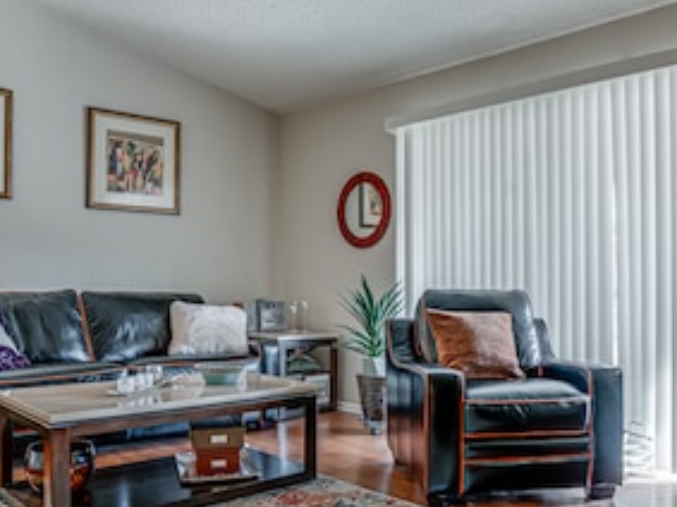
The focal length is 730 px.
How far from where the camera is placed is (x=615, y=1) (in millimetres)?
3845

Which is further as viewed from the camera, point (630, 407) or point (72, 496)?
point (630, 407)

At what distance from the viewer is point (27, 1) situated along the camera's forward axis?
5084 mm

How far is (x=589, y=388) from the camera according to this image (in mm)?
3255

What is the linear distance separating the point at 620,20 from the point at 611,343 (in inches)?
69.5

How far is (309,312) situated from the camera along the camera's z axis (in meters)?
5.98

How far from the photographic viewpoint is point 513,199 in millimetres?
4501

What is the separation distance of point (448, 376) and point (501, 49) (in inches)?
92.8

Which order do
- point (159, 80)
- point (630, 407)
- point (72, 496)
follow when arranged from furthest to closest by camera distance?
1. point (159, 80)
2. point (630, 407)
3. point (72, 496)

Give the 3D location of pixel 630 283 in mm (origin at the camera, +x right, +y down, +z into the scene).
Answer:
(1580, 166, 3895)

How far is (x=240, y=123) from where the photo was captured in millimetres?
6175

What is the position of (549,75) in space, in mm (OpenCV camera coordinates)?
(1251, -1046, 4342)

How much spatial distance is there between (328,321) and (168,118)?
200cm

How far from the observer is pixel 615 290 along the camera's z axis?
13.0 feet

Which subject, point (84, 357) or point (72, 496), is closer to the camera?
point (72, 496)

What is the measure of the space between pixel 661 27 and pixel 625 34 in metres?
0.20

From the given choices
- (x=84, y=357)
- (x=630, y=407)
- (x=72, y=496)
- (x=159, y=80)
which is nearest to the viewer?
(x=72, y=496)

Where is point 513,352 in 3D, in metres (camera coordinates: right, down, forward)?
(0.89, 0.51, 3.68)

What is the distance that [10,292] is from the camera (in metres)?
4.86

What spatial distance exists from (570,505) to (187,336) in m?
2.79

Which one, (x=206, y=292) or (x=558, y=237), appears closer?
(x=558, y=237)

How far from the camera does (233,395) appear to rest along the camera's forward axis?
3.20m

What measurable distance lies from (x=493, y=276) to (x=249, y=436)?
1.86m
